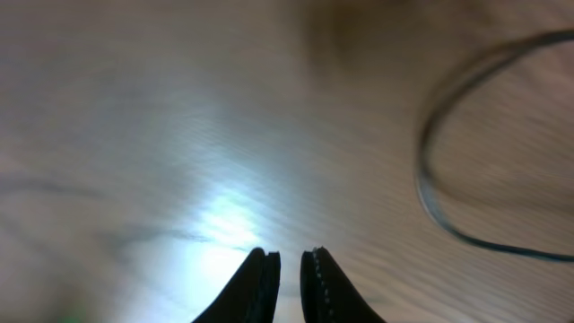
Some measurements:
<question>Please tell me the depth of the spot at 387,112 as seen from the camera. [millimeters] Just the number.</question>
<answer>178</answer>
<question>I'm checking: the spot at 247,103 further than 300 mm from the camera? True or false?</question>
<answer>False.</answer>
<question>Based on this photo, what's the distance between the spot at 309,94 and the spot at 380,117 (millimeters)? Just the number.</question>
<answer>46</answer>
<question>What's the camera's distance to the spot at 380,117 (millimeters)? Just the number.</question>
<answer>179</answer>
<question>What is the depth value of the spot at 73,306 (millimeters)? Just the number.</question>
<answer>225</answer>
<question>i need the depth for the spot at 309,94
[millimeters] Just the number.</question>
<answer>173</answer>
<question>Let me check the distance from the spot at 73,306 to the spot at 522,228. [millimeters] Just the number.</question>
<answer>343</answer>
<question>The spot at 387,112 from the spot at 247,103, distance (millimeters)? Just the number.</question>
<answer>85</answer>
